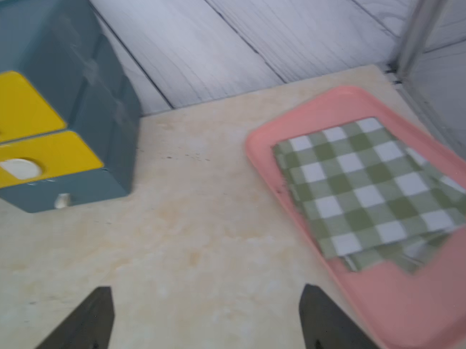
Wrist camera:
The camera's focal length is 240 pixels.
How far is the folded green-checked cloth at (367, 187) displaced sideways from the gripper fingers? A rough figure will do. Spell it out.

right by one hundred ninety-five millimetres

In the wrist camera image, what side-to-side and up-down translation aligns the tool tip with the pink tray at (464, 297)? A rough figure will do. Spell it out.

right by two hundred forty-two millimetres, down by one hundred thirty-one millimetres

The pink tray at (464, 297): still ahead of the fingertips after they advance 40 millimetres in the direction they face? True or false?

true

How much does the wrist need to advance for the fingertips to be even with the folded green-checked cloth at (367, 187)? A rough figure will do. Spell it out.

one hundred eighty-five millimetres

